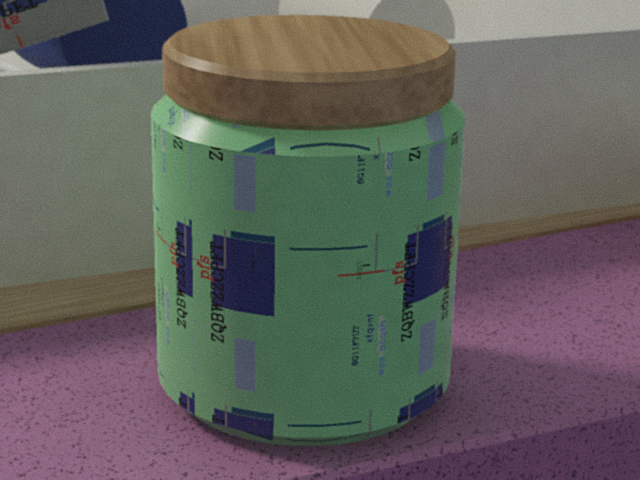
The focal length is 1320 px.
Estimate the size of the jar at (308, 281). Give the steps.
Real size ≈ 12.7 cm
Endpoints: (308, 15), (308, 445)
Apparent size = 445 − 15 = 430 px
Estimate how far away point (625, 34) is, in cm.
52.9
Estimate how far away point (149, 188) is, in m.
0.470
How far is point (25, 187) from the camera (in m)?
0.452
